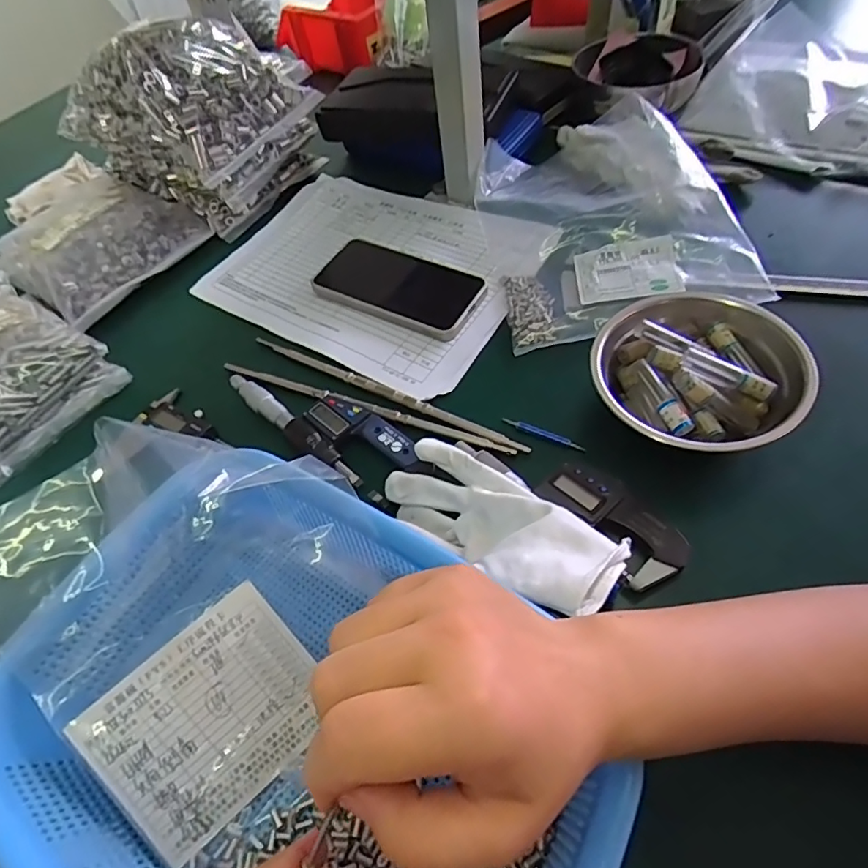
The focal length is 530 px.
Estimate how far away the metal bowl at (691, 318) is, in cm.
34.9
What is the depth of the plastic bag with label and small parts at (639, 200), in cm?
46.5
